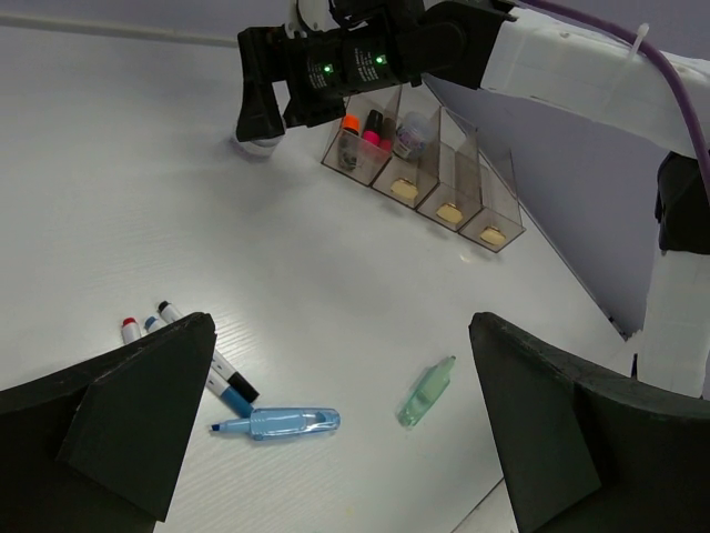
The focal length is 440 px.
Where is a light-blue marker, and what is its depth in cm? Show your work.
Position in the image: (270, 424)
Edge pixels: (215, 424), (340, 424)
Apparent span = 340 - 215 = 125 px
Real span ≈ 11.5 cm
Distance from the camera = focal length × real span / apparent span = 440 × 11.5 / 125 = 40.5 cm
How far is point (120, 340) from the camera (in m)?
0.366
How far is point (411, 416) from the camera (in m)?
0.459
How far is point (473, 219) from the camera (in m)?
0.650
